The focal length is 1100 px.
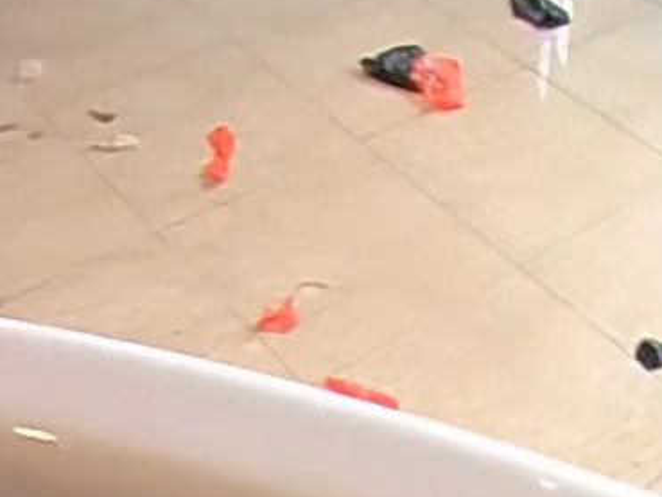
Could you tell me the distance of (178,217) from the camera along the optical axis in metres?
1.340

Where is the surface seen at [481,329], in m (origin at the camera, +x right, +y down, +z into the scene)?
(0.160, 0.086, 1.163)

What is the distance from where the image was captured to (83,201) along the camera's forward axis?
1398 mm

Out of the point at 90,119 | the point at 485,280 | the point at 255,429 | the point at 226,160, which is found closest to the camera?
the point at 255,429

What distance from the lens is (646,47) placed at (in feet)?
5.119

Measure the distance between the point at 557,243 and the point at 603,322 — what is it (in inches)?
5.48

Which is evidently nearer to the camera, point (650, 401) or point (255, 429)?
point (255, 429)

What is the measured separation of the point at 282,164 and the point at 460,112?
266 millimetres

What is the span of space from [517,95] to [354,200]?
0.327 metres

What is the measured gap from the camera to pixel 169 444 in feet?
1.209

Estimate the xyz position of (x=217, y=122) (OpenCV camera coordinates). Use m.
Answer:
(-0.143, -0.160, 1.422)

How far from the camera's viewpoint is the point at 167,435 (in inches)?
14.58

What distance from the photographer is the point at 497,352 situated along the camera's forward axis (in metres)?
1.142

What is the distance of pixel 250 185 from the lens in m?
1.338

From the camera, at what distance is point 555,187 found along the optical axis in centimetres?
133.1

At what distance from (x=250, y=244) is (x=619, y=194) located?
1.485 ft

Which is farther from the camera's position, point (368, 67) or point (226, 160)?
point (368, 67)

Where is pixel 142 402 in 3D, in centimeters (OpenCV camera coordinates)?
(-6.4, 5.3, 38.3)

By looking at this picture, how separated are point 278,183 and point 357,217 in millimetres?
109

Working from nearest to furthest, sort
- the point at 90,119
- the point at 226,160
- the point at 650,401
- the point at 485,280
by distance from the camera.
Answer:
the point at 650,401 < the point at 485,280 < the point at 226,160 < the point at 90,119

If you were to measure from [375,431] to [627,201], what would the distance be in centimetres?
102.0

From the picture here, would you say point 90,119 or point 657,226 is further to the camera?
point 90,119

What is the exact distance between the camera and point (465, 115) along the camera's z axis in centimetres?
144.3
